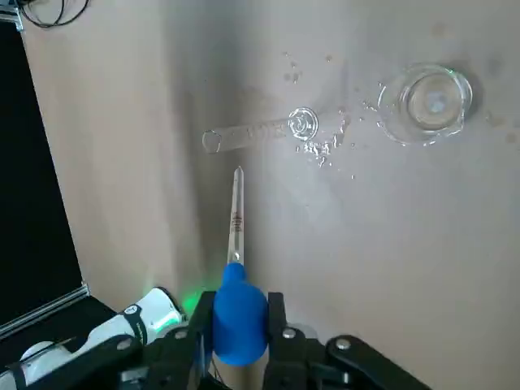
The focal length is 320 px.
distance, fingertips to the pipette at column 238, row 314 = 2.7 centimeters
